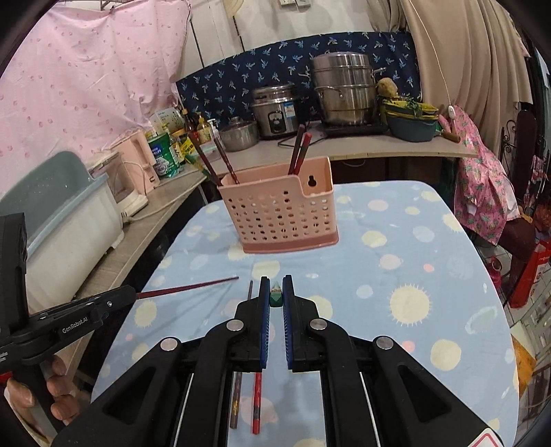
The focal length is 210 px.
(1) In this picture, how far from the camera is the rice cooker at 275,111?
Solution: 84.7 centimetres
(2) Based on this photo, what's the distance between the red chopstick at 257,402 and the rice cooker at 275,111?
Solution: 98.8 centimetres
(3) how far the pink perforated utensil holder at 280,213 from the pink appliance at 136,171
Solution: 64.1 centimetres
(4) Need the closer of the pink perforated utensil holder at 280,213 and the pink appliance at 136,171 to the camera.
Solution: the pink perforated utensil holder
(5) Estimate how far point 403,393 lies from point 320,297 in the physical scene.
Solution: 26.4 centimetres
